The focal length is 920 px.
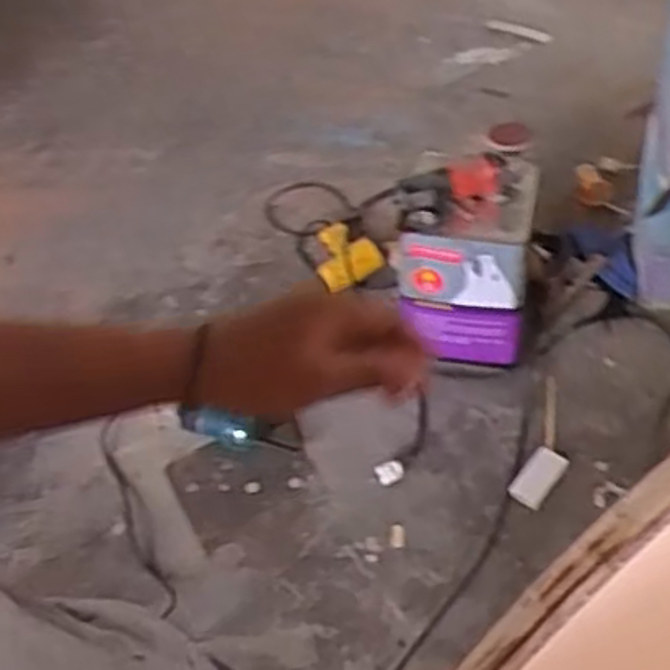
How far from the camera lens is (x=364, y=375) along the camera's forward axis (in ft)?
1.686

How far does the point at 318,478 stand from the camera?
1.716 m

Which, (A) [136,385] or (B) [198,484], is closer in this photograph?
(A) [136,385]

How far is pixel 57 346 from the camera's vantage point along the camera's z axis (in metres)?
0.488

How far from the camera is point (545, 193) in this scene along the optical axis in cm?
218.7

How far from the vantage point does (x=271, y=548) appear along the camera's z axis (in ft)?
5.344

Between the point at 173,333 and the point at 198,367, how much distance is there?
22 mm

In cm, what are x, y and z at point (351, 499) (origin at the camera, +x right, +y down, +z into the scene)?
(3.5, 29.5, 169.1)

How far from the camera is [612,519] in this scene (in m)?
0.309

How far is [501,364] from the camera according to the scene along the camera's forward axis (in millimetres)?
1823

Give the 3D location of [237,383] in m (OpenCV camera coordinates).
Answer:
(-0.049, 0.025, 0.494)

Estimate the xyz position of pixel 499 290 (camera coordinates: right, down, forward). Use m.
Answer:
(0.302, -0.081, 1.657)

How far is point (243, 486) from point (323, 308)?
125.8 cm

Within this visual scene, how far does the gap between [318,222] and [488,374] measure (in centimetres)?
61.2

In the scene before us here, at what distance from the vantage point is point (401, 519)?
163.3 cm

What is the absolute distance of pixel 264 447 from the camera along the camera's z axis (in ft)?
5.727

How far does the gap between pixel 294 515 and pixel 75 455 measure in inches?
17.98

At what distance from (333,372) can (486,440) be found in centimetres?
128.0

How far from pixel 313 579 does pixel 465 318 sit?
0.542 m
